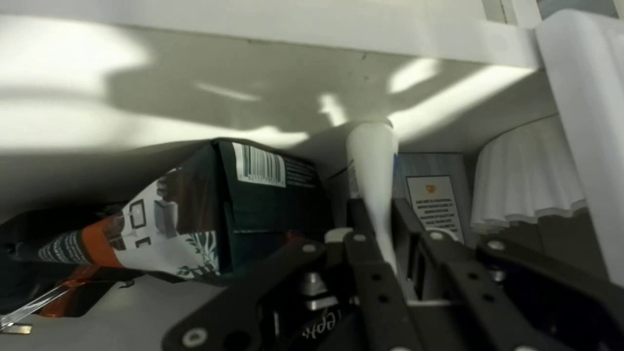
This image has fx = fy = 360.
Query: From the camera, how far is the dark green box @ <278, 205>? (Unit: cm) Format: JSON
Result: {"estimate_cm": 18}
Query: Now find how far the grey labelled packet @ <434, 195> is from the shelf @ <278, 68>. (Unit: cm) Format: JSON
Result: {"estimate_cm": 17}
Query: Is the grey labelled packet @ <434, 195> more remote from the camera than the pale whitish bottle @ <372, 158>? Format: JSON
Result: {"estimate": true}
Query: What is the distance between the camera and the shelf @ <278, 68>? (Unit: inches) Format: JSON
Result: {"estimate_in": 4}
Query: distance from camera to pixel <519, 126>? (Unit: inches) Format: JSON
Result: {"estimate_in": 9}
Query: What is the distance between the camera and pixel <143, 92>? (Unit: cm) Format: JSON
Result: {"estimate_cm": 11}
